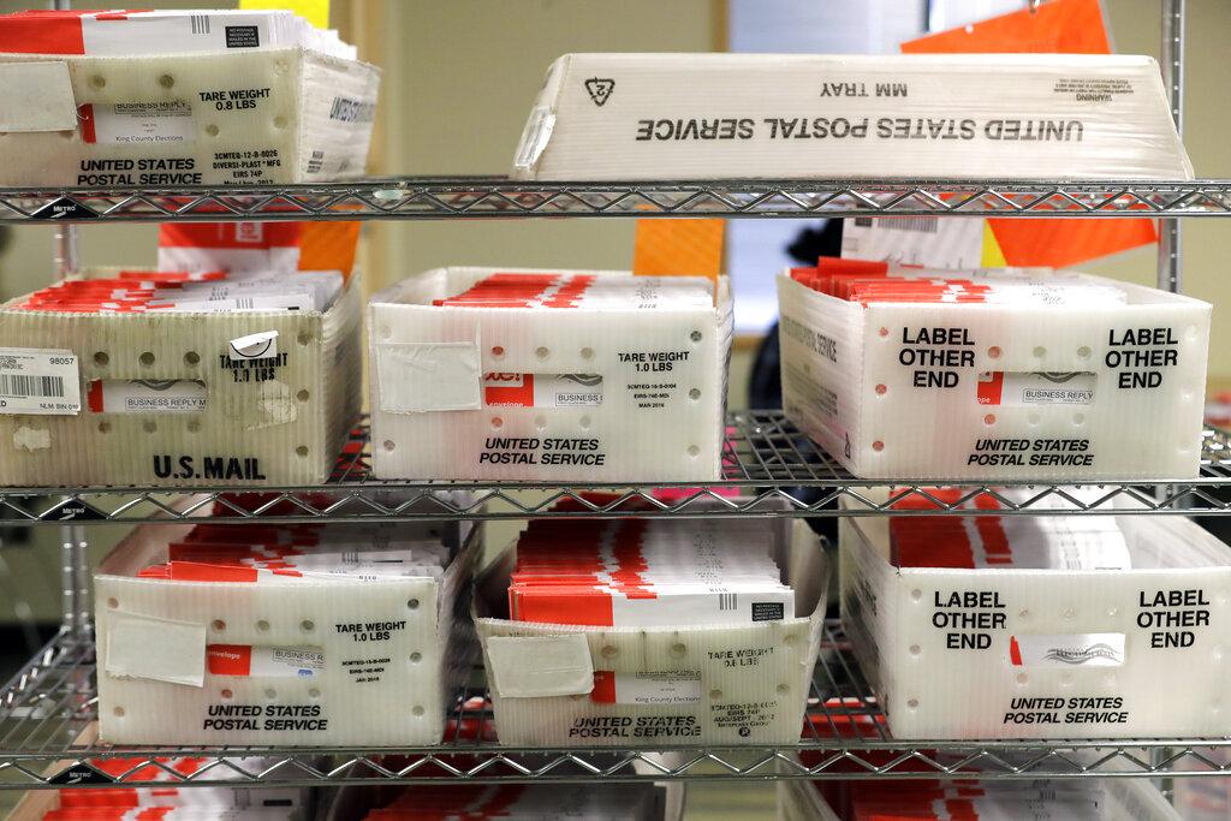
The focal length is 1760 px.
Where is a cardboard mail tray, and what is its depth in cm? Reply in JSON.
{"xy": [849, 118], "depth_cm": 155.1}
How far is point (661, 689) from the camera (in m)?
1.551
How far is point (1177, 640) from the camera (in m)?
1.557
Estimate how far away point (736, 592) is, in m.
1.527
